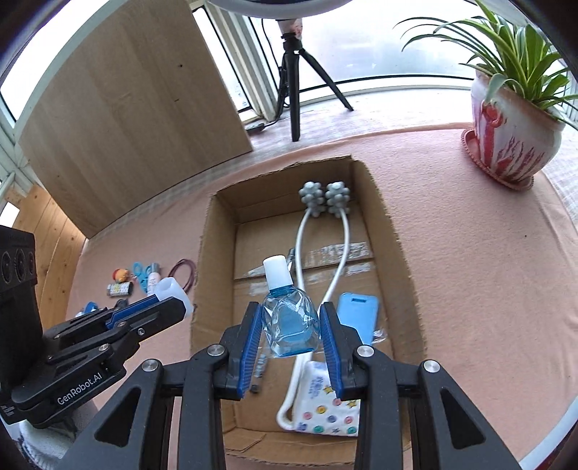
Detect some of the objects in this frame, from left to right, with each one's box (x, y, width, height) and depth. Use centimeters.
1. blue scissors: [133, 262, 19, 32], 27.3 cm
2. cardboard box: [191, 157, 234, 309], 27.9 cm
3. black tripod: [275, 33, 78, 109], 29.1 cm
4. white massager with gray balls: [276, 181, 74, 250], 21.4 cm
5. blue rectangular case: [337, 292, 42, 53], 18.6 cm

